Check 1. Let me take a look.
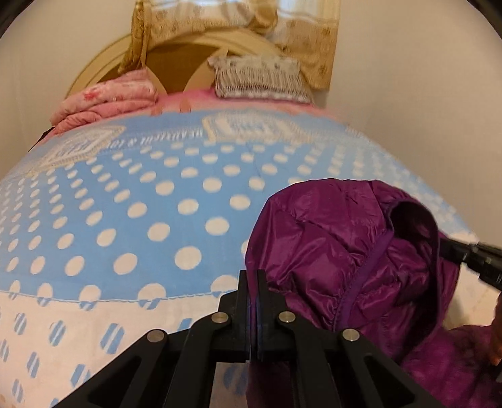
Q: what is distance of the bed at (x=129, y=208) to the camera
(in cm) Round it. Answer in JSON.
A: {"result_cm": 26}
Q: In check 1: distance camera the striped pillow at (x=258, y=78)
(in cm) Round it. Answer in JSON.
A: {"result_cm": 102}
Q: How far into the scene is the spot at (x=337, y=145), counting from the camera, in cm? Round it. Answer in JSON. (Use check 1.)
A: {"result_cm": 56}
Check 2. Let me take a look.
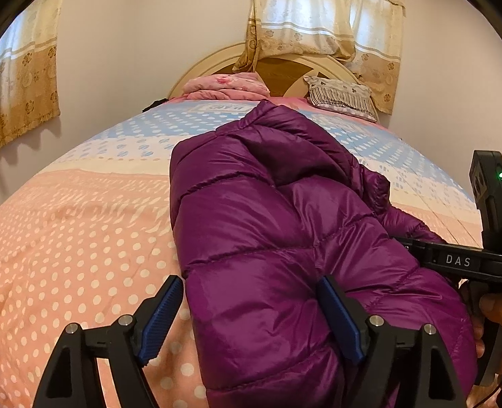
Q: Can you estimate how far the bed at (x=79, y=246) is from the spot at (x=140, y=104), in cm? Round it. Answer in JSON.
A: {"result_cm": 209}
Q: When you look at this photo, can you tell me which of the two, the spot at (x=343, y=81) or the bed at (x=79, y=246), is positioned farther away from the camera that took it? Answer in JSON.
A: {"result": "spot at (x=343, y=81)"}
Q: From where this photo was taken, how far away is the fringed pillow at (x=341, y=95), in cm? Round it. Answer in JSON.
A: {"result_cm": 133}
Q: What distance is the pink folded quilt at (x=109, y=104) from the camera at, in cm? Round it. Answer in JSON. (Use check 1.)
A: {"result_cm": 70}
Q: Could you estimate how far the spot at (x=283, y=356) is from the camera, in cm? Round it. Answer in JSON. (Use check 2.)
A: {"result_cm": 7}
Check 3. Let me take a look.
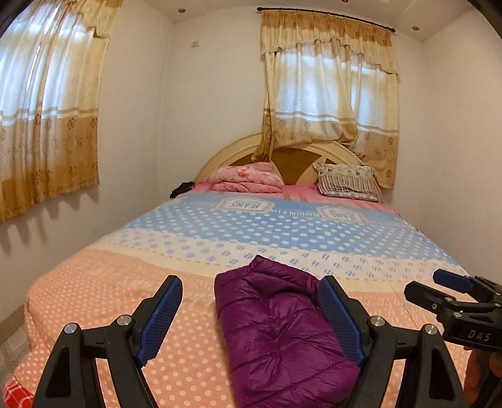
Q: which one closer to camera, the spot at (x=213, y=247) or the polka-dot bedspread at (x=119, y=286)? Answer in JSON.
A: {"result": "polka-dot bedspread at (x=119, y=286)"}
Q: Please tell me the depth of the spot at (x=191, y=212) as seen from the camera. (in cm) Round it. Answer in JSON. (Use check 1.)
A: {"result_cm": 27}
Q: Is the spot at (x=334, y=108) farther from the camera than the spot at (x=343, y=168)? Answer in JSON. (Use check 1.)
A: {"result": true}
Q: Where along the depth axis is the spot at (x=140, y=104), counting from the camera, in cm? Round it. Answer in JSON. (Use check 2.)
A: {"result_cm": 172}
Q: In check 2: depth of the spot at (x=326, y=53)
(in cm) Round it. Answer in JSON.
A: {"result_cm": 130}
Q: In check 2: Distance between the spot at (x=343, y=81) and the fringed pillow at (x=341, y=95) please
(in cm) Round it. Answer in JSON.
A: {"result_cm": 25}
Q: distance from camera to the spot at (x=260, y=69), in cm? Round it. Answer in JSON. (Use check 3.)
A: {"result_cm": 179}
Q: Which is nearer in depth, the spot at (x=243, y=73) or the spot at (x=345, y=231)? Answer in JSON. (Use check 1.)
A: {"result": "spot at (x=345, y=231)"}
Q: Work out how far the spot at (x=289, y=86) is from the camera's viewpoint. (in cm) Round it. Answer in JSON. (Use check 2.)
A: {"result_cm": 153}
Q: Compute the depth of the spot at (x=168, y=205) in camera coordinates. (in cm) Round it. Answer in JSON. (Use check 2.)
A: {"result_cm": 26}
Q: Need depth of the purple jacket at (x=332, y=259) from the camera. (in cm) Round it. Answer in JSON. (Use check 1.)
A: {"result_cm": 13}
